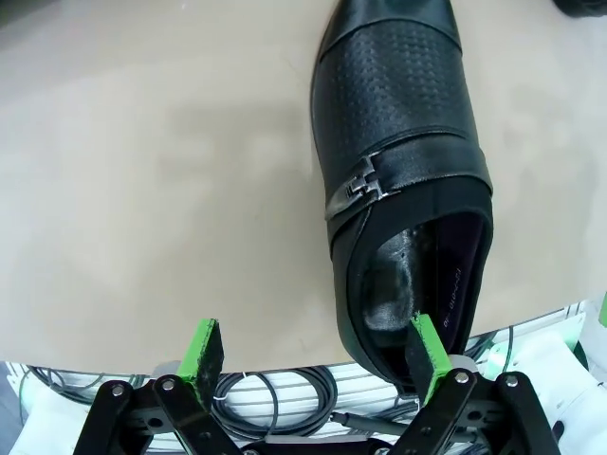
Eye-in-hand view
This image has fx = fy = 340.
The range from the camera to point (250, 366) is 262 mm.
Weighing point (495, 366) against the shoe located at (398, 171) for camera distance, the nearer is the shoe located at (398, 171).
Point (399, 90) appears at a camera distance of 154 mm.
The camera is separated from point (81, 209) by 213 mm.
Point (319, 422) appears at a camera distance of 454 mm.
